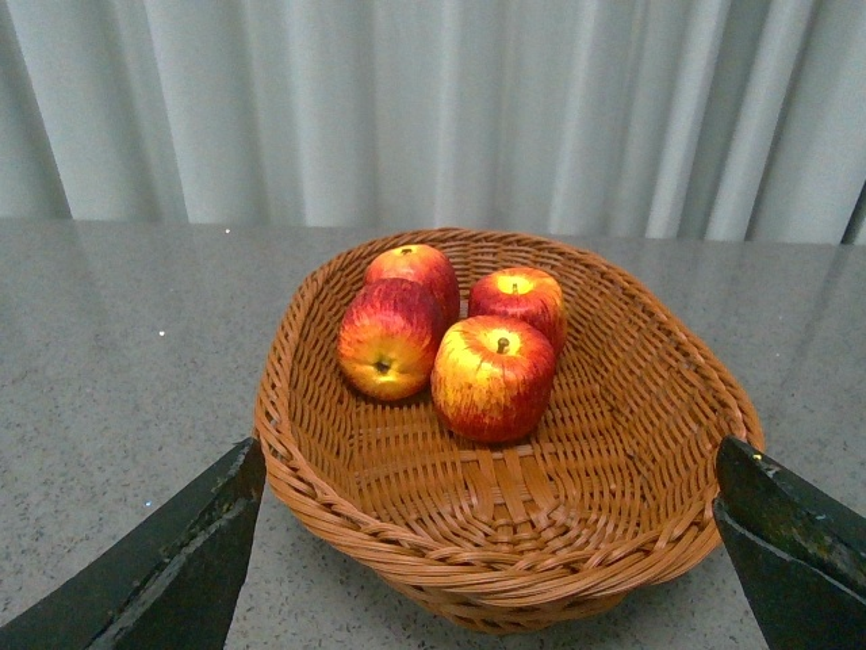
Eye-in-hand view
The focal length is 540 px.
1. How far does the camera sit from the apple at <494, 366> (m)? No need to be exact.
Approximately 0.28 meters.
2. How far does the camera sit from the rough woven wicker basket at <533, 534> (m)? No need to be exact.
Approximately 0.26 meters.
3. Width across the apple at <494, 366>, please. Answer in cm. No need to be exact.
Looks like 6 centimeters.
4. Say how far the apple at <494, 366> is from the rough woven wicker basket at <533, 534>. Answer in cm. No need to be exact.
Estimated: 8 centimeters.
